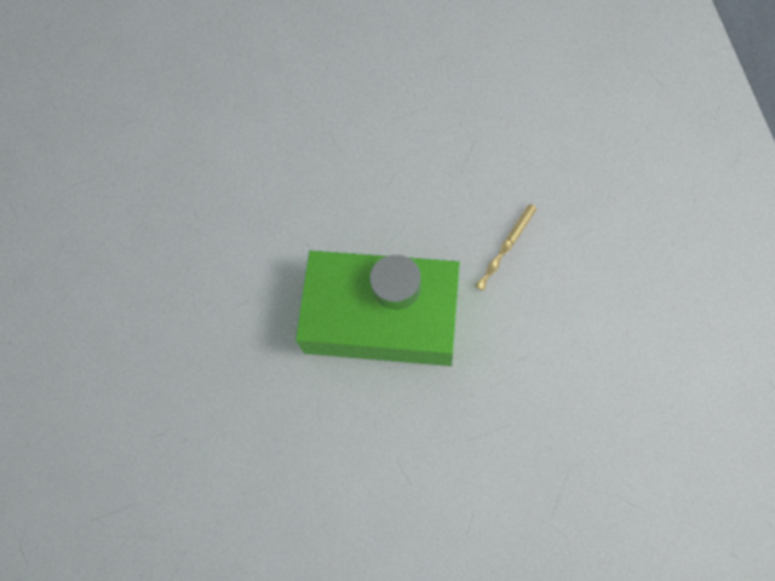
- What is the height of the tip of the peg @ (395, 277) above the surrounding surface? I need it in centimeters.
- ~1.5 cm
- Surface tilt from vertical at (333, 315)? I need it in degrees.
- ~90 degrees
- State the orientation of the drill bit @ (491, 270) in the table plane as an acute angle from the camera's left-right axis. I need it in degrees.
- ~56 degrees
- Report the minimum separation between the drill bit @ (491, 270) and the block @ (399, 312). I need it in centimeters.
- ~1.0 cm
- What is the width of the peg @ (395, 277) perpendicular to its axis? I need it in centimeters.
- ~2.7 cm
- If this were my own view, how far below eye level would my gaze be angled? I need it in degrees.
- ~70 degrees
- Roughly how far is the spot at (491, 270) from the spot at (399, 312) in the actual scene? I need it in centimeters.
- ~6.8 cm
